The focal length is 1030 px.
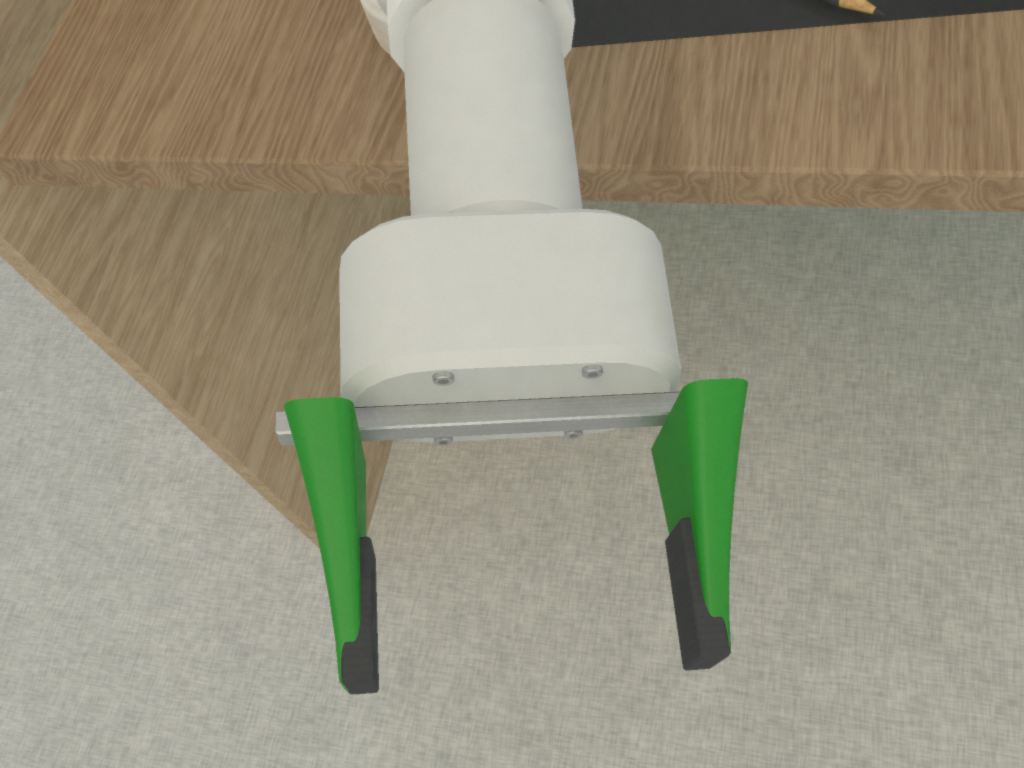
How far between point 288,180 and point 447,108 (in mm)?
340

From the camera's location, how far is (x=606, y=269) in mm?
239

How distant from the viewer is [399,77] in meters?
0.579

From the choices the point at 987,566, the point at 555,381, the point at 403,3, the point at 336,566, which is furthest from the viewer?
the point at 987,566

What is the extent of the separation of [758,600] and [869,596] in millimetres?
120

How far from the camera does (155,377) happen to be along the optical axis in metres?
0.861

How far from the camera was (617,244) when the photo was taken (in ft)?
0.797

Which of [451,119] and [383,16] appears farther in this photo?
[383,16]

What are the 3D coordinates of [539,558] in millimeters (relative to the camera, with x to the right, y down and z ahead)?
(33, 212, 1245)

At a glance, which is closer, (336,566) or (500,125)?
(336,566)

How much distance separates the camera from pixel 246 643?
1272 millimetres

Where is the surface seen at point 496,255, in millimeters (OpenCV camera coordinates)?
(-4, -30, 238)

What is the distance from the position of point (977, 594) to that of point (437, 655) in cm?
61.0

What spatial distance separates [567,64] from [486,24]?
29.8cm

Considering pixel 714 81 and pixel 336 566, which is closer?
pixel 336 566

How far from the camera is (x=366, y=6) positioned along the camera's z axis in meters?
0.563

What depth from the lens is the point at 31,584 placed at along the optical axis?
1380mm

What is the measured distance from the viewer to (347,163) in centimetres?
55.7

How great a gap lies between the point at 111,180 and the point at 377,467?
746mm

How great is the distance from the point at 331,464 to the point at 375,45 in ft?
1.422

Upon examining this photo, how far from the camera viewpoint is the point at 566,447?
1.309m

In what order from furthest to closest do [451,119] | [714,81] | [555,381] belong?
[714,81], [451,119], [555,381]

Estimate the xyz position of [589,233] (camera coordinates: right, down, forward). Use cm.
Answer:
(1.8, -3.6, 24.2)
